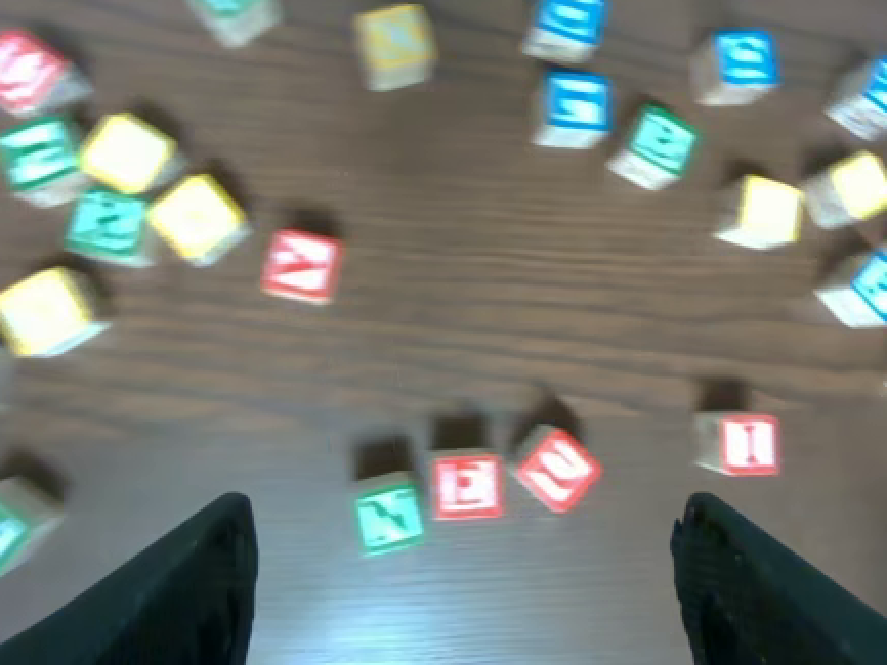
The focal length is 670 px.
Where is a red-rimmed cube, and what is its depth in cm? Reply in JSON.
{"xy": [560, 469], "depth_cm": 32.6}
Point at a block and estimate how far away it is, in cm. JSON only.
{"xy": [564, 39], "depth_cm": 35.0}
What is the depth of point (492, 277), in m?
0.359
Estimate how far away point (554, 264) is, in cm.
36.4
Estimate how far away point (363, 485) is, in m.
0.337
